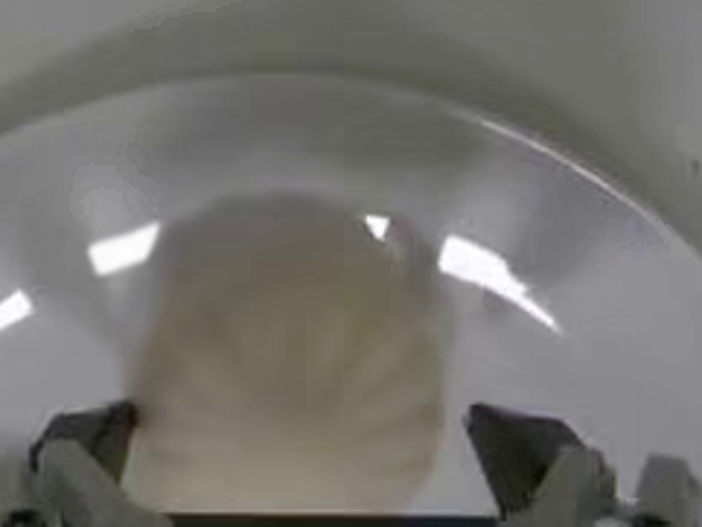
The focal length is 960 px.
**Question:** The spot at [263, 158] and the spot at [685, 446]: how much farther off is the second one? Roughly is fine.
**Answer:** 4 centimeters

**Question:** Check whether the distance from the camera to the spot at [348, 216] is below 50 centimeters. (Y/N)
**Answer:** Y

**Question:** What's the length of the vector from the spot at [470, 382] to the spot at [685, 446]? Roughly is fine.
**Answer:** 6 centimeters

**Question:** What is the distance between the camera and the spot at [630, 74]? Roughly is fine.
**Answer:** 27 centimeters

**Question:** Estimate depth: the spot at [470, 382]. Roughly is fine.
**Answer:** 26 centimeters

**Question:** Along the viewing direction, how far away is the spot at [310, 196]? Roughly is fine.
**Answer:** 24 centimeters

**Question:** Compute the norm of the vector from the spot at [260, 149] to the spot at [630, 74]. Roughly is fine.
**Answer:** 11 centimeters

